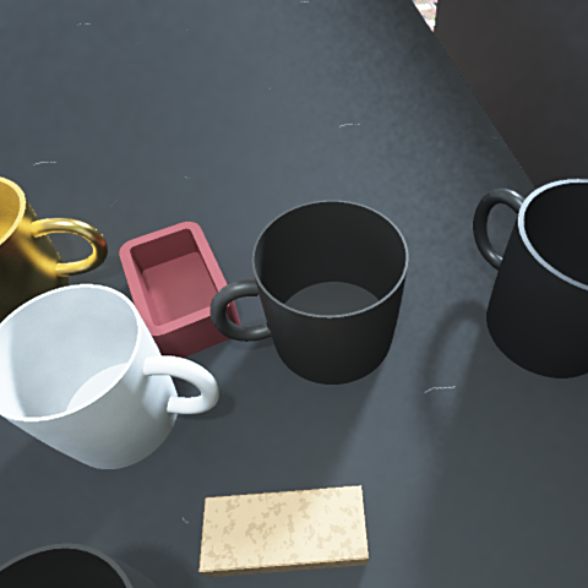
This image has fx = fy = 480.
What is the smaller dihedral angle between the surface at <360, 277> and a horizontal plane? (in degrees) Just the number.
87
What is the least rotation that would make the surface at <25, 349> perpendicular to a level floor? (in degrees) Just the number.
2
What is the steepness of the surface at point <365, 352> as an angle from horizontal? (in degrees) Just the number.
88
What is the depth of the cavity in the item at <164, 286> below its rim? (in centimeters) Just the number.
2.7
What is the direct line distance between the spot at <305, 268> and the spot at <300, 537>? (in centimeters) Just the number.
17.9
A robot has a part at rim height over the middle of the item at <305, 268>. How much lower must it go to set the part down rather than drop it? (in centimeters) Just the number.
8.0
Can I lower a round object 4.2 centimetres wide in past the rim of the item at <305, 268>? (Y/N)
Y
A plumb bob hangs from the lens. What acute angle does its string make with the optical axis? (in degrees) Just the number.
38
